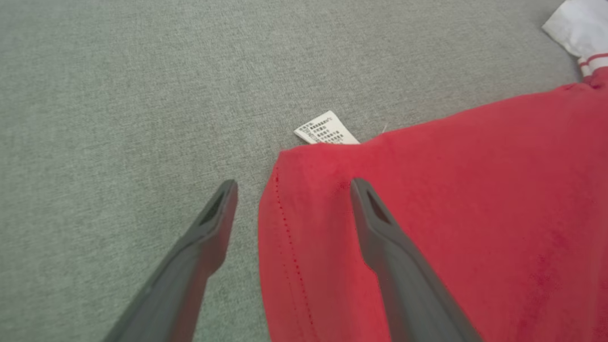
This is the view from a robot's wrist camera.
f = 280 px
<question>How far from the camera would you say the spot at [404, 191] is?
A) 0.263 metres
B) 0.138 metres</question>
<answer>B</answer>
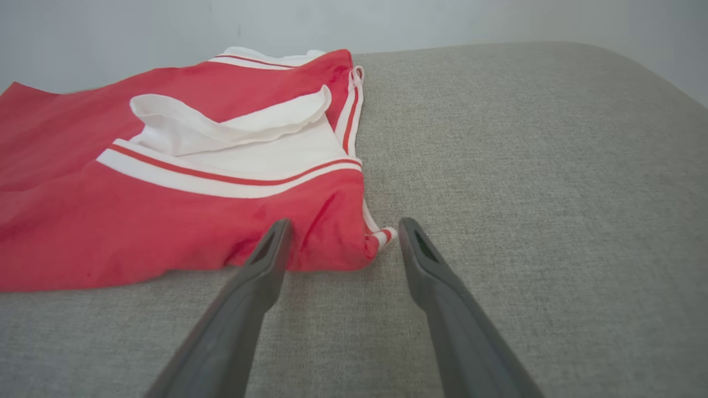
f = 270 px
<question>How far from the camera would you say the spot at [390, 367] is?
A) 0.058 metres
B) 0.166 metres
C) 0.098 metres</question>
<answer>C</answer>
